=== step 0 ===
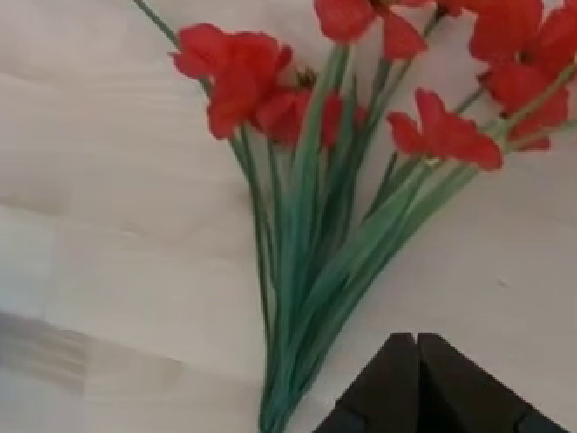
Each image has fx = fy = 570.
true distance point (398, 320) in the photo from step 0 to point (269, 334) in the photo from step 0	5.1 centimetres
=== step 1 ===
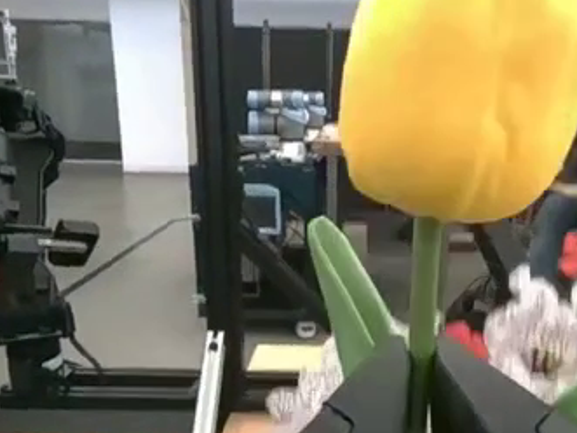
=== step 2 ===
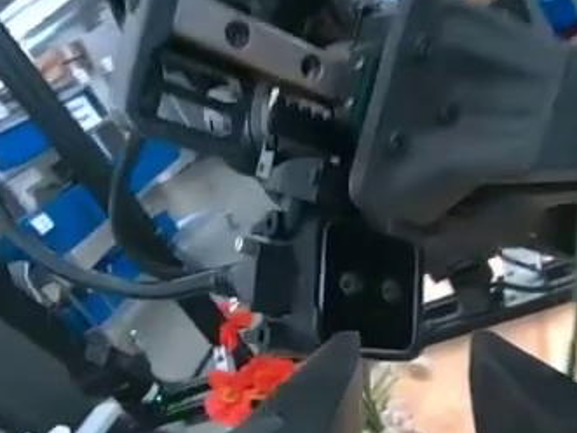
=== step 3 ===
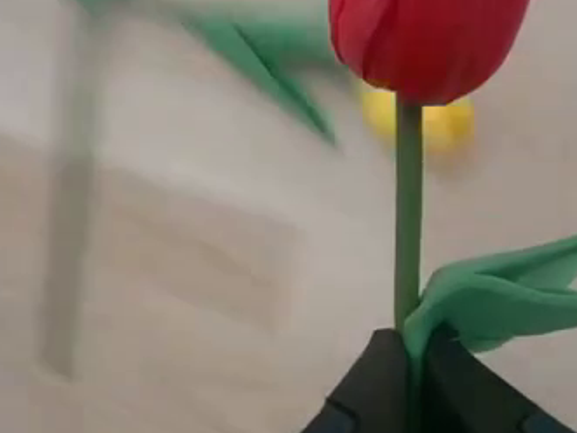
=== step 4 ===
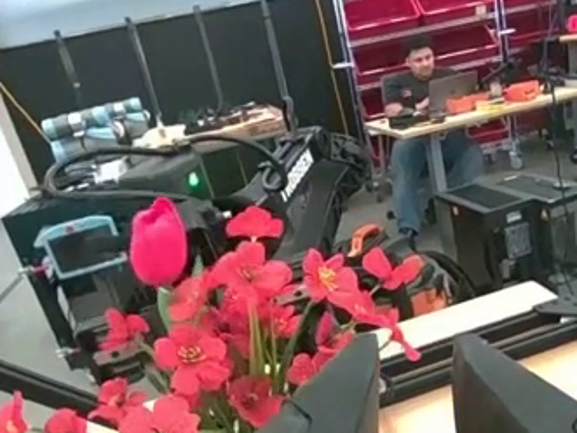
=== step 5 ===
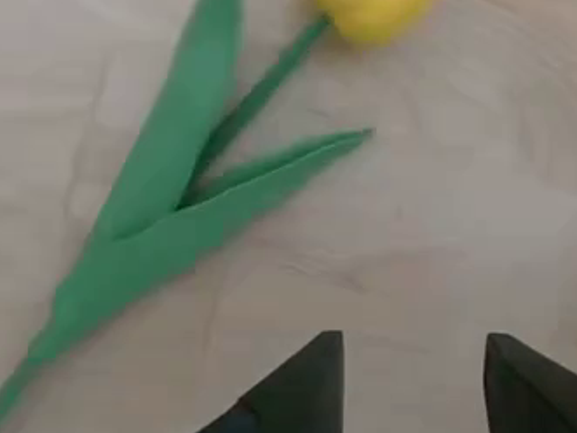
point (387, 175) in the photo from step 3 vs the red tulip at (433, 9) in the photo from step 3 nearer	The red tulip at (433, 9) in the photo from step 3
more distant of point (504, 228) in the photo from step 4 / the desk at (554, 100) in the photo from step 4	The desk at (554, 100) in the photo from step 4
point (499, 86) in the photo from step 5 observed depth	16.6 centimetres
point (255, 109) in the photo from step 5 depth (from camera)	16.2 centimetres
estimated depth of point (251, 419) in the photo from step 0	22.9 centimetres
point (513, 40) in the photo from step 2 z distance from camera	13.0 centimetres
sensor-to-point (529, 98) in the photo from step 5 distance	16.7 centimetres
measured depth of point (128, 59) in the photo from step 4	451.7 centimetres
